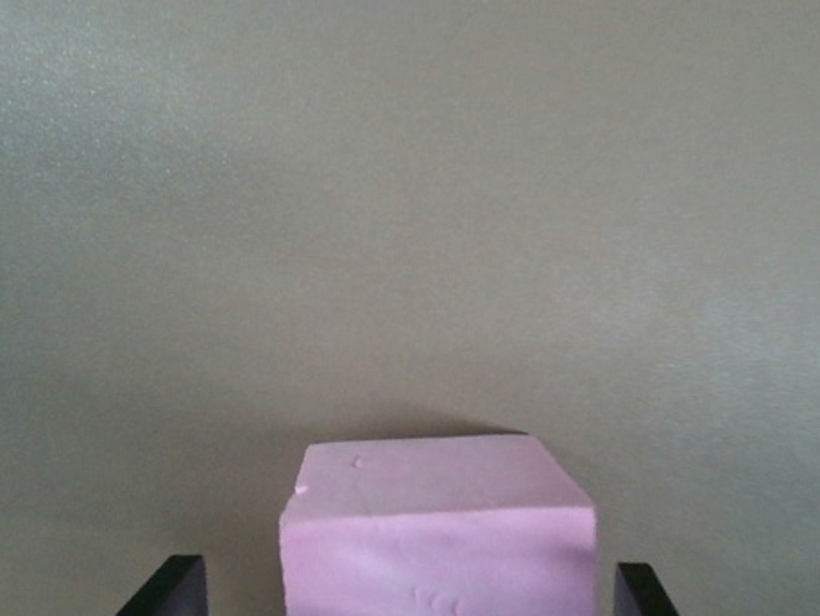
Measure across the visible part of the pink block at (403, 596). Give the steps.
Real size ≈ 6.0 cm
Opposite edges: (287, 598), (593, 594)
Apparent size = √((593 - 287)² + (598 - 594)²) = 306 px
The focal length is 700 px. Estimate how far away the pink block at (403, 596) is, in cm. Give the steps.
Depth = focal length · real size / apparent size = 700 · 6.0 / 306 = 13.7 cm
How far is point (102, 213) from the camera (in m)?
0.181
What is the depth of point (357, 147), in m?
0.185
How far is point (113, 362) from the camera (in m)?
0.186
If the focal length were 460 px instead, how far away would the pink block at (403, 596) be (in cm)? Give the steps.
Depth = focal length · real size / apparent size = 460 · 6.0 / 306 = 9.0 cm
